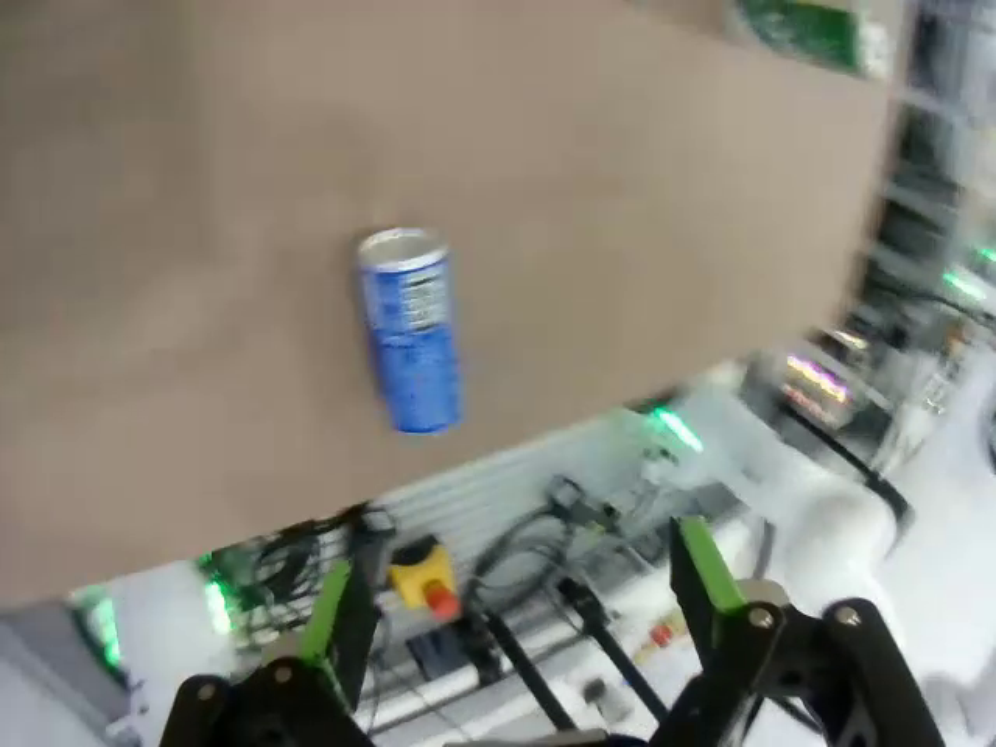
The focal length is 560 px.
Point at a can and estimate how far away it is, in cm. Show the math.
Position in the image: (402, 260)
Edges: (370, 335), (453, 325)
Apparent size = sqrt((453 - 370)**2 + (335 - 325)**2) = 84 px
Physical size ~ 5.1 cm
Distance = focal length * physical size / apparent size = 560 * 5.1 / 84 = 34.0 cm
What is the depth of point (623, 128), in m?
0.357
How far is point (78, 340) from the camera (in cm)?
23.4
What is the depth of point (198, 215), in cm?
24.7
